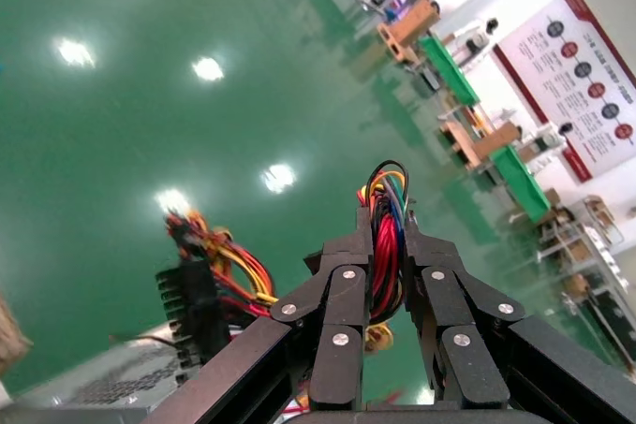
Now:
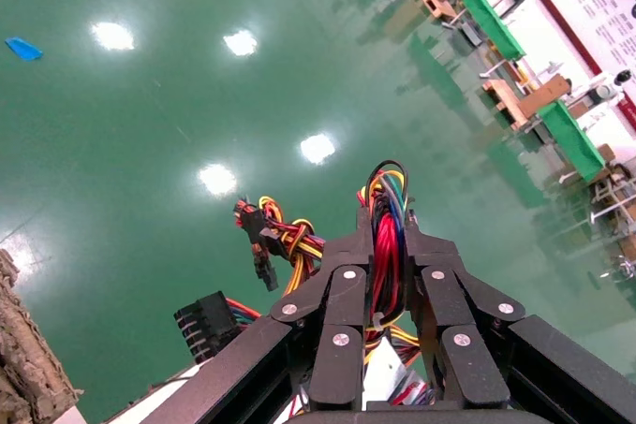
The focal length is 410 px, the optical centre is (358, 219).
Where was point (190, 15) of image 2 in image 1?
[157, 42]
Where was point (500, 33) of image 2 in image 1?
[457, 80]
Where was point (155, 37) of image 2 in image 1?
[119, 60]
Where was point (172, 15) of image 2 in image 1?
[139, 40]
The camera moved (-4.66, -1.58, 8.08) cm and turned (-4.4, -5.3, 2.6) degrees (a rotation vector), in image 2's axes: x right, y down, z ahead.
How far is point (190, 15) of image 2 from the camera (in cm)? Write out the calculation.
Same point in image 1: (157, 42)
Lens distortion: small
Without the rotation = (157, 42) rotated by (4.4, 5.3, -2.6) degrees = (188, 20)
Parallax in y = 20 − 15 = 5 px, too small to triangulate
Depth by eye ≈ 192.2 cm
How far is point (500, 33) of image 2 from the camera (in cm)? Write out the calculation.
Same point in image 1: (457, 80)
Lens distortion: small
Without the rotation = (457, 80) rotated by (4.4, 5.3, -2.6) degrees = (494, 34)
Parallax in x = 494 − 500 = -6 px, too small to triangulate
Depth by eye ≈ 551.8 cm
